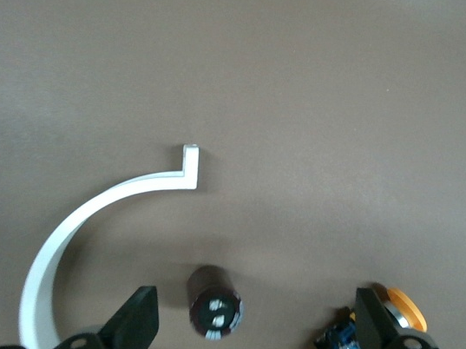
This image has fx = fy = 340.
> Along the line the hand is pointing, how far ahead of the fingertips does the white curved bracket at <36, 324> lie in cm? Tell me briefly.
It's 1.6cm.
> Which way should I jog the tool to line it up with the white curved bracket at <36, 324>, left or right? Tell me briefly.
I'd say left.
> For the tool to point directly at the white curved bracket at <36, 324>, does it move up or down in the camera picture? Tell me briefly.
Should be down.
